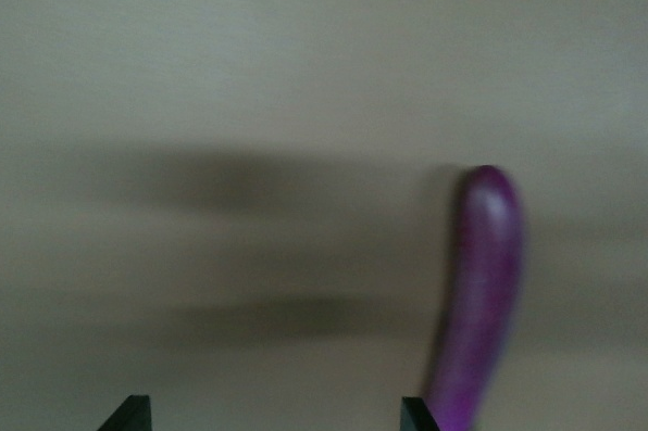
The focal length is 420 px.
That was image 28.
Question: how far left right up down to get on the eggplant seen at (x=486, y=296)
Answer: right: 12.4cm; up: 2.2cm

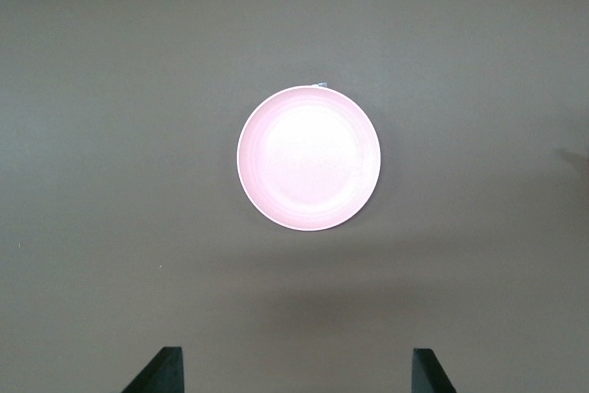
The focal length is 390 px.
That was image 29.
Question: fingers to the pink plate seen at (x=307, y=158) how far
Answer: 40.5cm

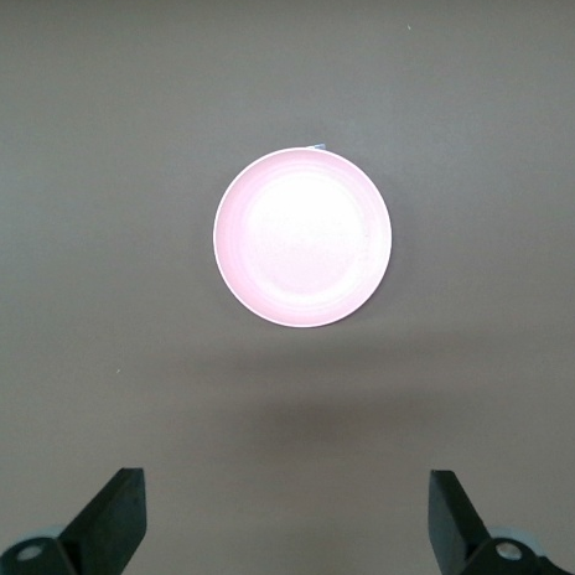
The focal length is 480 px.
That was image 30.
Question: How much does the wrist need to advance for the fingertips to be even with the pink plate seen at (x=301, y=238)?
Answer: 39.2cm

